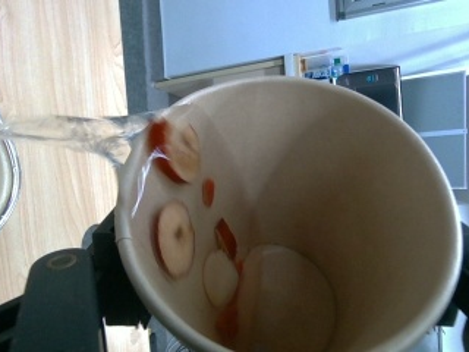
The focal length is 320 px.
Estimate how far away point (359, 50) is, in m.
1.462
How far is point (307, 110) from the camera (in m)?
0.100
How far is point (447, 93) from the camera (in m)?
2.116
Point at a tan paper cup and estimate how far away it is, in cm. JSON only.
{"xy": [333, 200], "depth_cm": 11.7}
